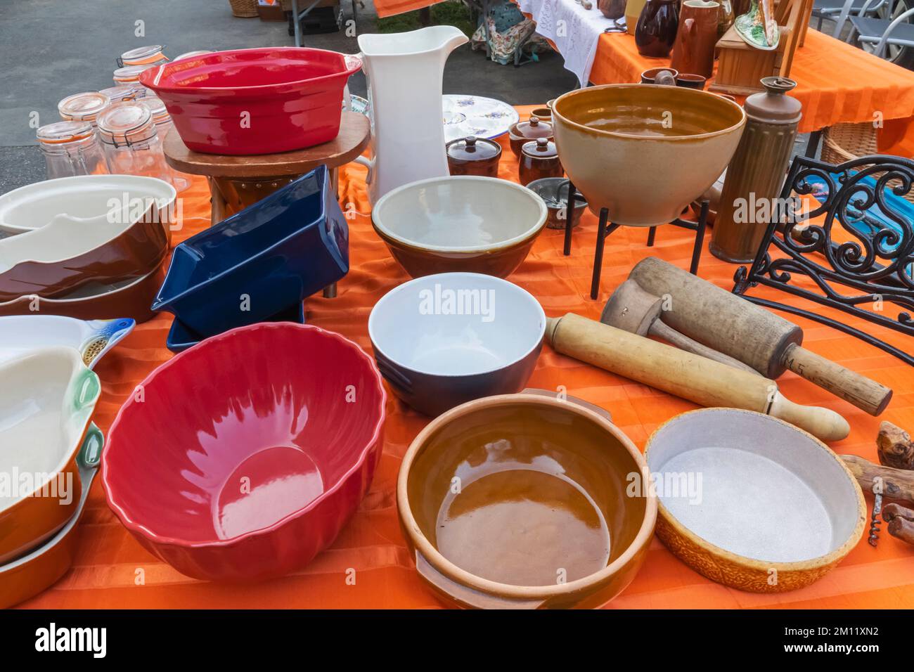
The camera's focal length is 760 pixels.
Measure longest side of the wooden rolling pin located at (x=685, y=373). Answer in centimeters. 35.9cm
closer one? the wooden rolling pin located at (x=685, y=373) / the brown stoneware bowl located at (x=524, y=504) the brown stoneware bowl
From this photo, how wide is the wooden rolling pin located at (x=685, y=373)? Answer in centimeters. 4.9cm
